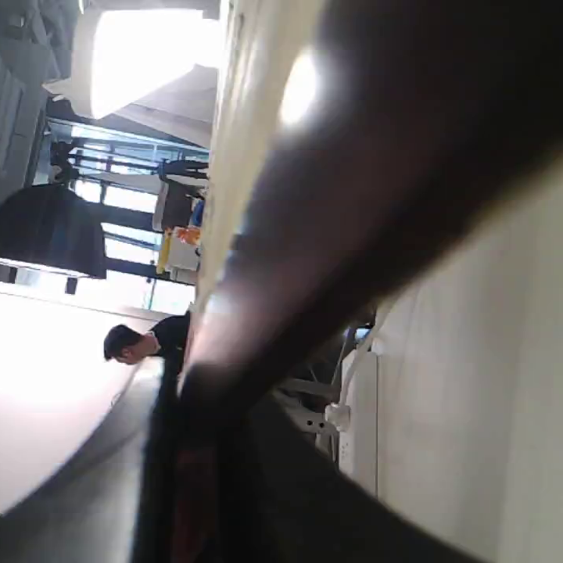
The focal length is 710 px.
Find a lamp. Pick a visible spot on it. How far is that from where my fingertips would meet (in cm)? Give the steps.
Where the fingertips would meet: pixel (198, 413), depth ≈ 12.1 cm
Lamp: pixel (42, 237), depth ≈ 384.9 cm
Ahead = object depth − fingertip depth = 384.9 − 12.1 = 372.8 cm
Right of the fingertips ≈ -84.5 cm
Down from the fingertips ≈ -4.6 cm
Total distance = √(ahead² + right² + down²) = √(372.8² + (-84.5)² + (-4.6)²) = 382.3 cm
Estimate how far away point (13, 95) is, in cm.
609.9
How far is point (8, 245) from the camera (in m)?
3.83
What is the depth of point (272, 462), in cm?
8.2
